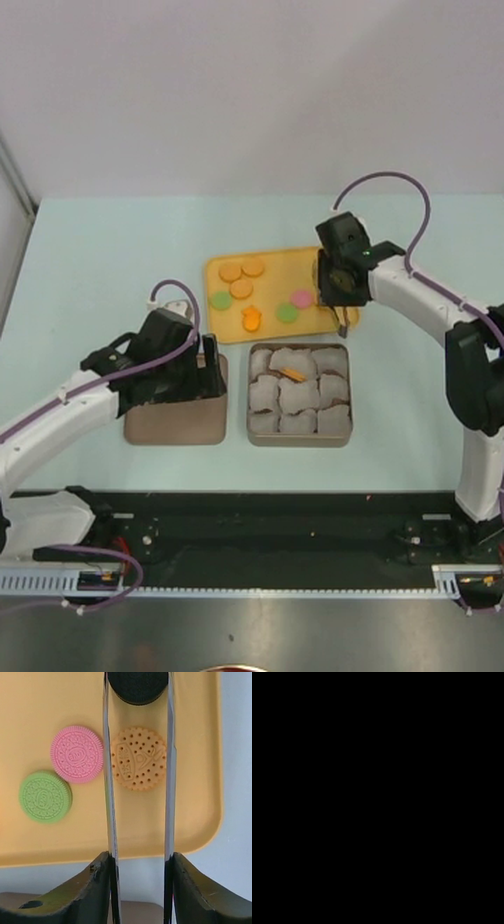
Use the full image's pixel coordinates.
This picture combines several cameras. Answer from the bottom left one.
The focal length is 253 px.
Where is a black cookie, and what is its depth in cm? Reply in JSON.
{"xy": [137, 686], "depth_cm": 16.8}
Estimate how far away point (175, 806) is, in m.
0.208
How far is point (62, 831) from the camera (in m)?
0.222
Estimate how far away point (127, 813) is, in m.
0.213
